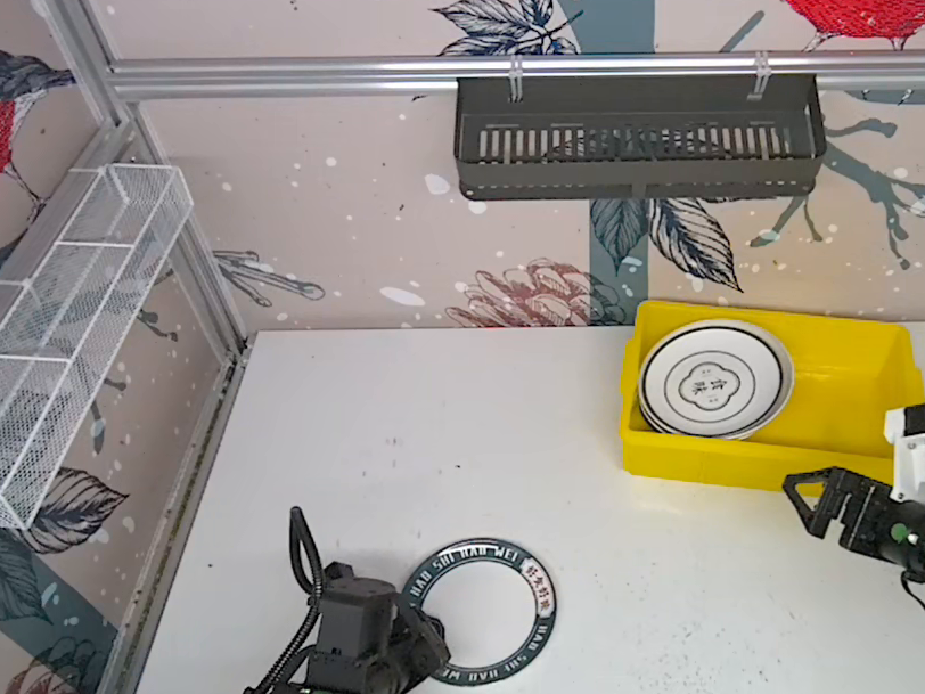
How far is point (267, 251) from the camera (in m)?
1.188
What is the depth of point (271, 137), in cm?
104.9
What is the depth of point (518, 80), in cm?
93.9
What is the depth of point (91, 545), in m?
0.951
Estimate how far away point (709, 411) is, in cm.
107.1
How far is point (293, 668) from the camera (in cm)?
70.3
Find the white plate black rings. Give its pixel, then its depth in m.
(706, 381), 1.106 m
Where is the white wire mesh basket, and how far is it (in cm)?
(3, 432), 73.3 cm
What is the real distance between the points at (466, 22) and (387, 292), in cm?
42.8
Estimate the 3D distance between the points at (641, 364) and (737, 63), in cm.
38.7
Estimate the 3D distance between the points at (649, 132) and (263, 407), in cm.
66.1
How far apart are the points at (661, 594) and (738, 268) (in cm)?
51.5
